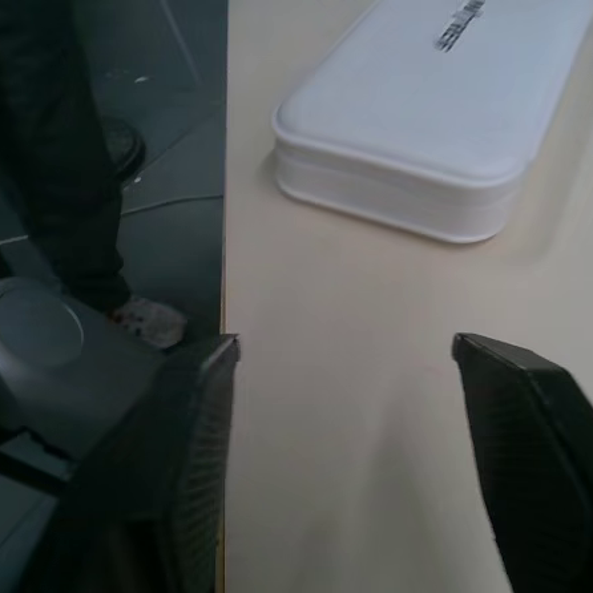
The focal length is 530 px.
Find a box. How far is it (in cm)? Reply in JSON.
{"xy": [450, 93], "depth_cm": 17.9}
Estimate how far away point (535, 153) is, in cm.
16.5
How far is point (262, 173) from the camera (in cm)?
21.6
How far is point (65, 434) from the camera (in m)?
0.327
